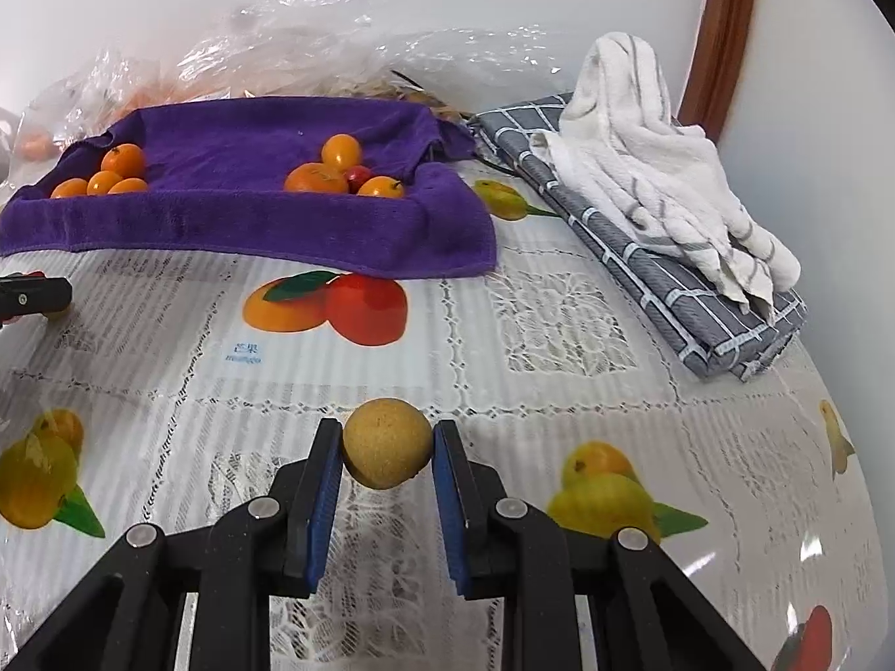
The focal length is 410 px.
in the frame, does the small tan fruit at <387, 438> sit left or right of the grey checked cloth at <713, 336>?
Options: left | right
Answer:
left
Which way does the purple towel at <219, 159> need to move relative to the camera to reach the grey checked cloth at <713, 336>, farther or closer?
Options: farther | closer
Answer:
closer
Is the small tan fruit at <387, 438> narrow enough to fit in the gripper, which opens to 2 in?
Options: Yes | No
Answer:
Yes
